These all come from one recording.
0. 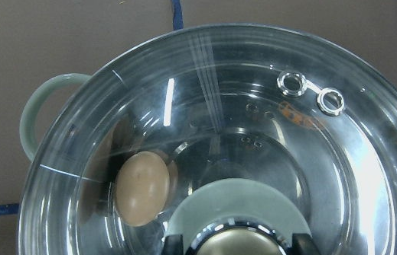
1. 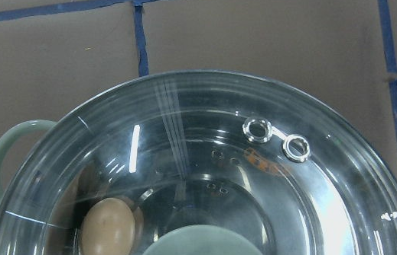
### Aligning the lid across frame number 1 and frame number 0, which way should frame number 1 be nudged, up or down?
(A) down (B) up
(B)

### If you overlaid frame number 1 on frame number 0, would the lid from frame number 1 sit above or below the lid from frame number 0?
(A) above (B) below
(B)

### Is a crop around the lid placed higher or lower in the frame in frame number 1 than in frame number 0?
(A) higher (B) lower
(B)

